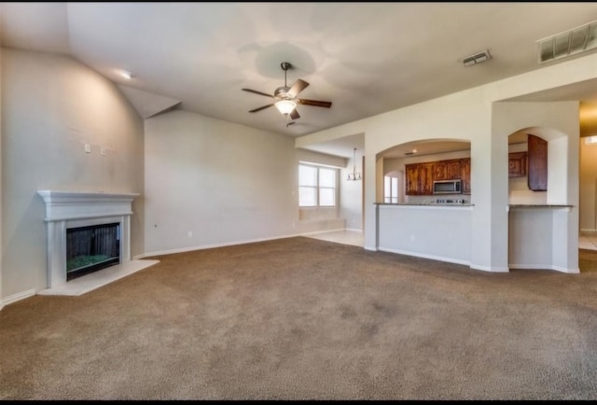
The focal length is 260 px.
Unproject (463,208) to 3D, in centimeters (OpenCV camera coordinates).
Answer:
(284, 10, 441)

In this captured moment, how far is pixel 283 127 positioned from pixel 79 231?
182 inches

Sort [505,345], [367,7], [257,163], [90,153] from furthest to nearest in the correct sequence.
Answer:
[257,163] > [90,153] > [367,7] > [505,345]

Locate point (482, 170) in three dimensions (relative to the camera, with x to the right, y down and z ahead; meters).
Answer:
(2.95, -0.51, 4.09)

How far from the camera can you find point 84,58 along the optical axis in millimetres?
3396

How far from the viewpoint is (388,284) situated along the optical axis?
3.42 meters

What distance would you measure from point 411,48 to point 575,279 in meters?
3.88

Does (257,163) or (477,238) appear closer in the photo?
(477,238)

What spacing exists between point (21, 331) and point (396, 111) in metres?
6.01

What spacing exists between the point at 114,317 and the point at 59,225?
1727 millimetres

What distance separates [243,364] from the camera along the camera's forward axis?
1.78m

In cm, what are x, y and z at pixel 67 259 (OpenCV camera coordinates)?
(-320, 80, 355)

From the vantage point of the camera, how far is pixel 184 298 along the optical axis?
2.97 metres

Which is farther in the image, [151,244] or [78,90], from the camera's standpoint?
[151,244]

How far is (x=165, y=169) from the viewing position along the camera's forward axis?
5262mm

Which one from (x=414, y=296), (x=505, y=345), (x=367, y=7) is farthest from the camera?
(x=414, y=296)

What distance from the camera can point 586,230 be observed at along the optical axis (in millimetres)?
7672

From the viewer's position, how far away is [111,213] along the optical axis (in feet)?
13.4

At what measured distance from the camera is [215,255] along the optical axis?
514 centimetres

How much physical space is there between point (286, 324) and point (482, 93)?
4.46 m

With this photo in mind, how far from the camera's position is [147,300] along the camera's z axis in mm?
2883

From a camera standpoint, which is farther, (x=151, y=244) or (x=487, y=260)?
(x=151, y=244)

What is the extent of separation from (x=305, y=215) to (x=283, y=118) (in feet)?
12.3
